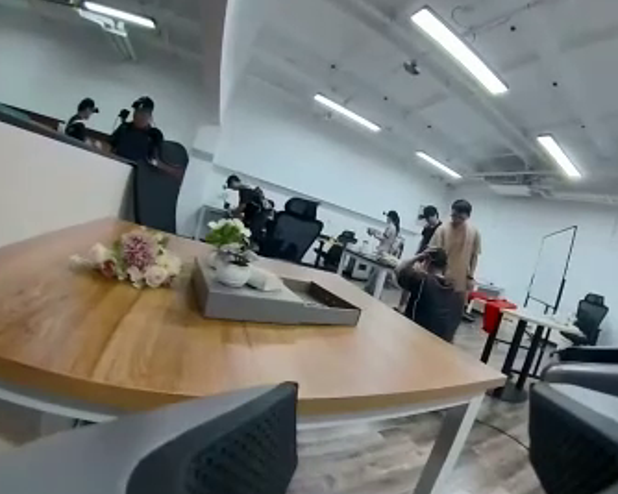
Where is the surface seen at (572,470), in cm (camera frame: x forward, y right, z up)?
(3.6, 5.9, -5.8)

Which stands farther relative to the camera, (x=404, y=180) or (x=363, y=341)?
(x=404, y=180)

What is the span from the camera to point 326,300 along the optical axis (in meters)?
0.756

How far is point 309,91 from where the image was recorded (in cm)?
508.2

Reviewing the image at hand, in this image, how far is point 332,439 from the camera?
1178mm

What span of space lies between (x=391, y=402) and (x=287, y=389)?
14.03 inches

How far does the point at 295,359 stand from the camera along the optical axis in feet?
1.353

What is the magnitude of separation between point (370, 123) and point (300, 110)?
1.569 m

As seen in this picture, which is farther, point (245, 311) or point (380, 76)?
point (380, 76)

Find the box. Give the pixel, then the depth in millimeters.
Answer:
(276, 300), 533 millimeters

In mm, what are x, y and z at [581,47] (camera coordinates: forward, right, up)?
(1654, 2657, 2297)

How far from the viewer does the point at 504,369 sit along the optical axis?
1.696m

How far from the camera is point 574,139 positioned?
3007 mm

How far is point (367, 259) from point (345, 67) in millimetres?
3130

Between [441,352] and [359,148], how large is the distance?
18.892 feet

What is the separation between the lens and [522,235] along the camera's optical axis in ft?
14.000

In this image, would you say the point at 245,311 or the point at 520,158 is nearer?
the point at 245,311

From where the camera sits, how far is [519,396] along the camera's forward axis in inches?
63.71
